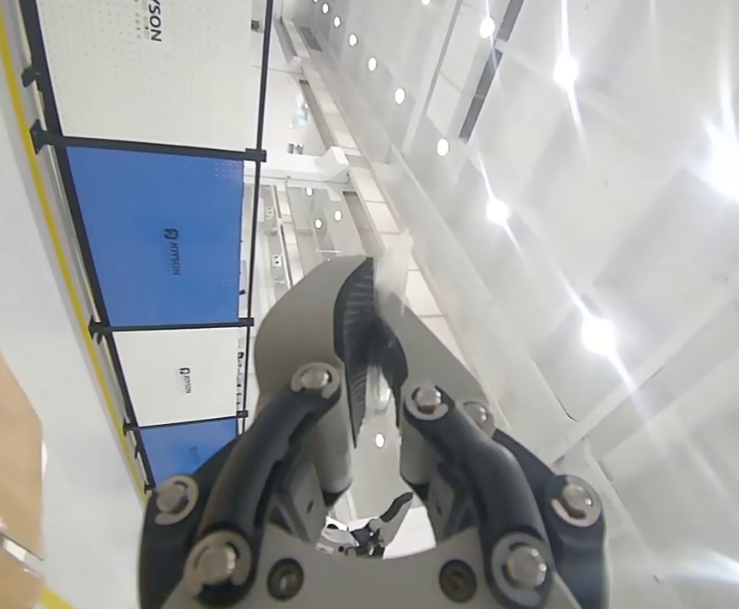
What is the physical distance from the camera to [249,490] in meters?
0.071

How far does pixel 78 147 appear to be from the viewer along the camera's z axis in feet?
6.889

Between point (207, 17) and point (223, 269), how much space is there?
5.015 feet

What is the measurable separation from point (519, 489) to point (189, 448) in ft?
15.376

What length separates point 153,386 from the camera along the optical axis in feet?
11.544

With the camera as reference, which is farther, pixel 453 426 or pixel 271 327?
pixel 271 327

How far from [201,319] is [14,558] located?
10.123 feet

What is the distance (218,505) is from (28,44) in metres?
2.584

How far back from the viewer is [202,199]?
97.03 inches

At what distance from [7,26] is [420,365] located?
2.558 m

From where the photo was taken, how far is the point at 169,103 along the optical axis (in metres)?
2.053

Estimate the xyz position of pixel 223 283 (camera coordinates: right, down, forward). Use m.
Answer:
(-1.052, -0.155, 2.947)

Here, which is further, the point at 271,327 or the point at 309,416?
the point at 271,327

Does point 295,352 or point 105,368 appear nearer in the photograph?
point 295,352

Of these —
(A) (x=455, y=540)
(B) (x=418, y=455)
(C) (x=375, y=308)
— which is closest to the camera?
(A) (x=455, y=540)

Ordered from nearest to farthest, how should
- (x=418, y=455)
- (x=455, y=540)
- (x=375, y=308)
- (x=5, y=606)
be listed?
1. (x=455, y=540)
2. (x=418, y=455)
3. (x=375, y=308)
4. (x=5, y=606)

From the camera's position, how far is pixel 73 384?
2550mm

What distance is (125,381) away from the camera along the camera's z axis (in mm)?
3368

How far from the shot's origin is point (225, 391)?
3.783 m

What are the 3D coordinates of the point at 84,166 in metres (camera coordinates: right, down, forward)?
(-1.565, -0.755, 2.171)

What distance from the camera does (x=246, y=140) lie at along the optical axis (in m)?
2.285

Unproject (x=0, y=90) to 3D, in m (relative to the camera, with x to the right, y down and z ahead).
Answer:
(-1.599, -0.922, 1.649)
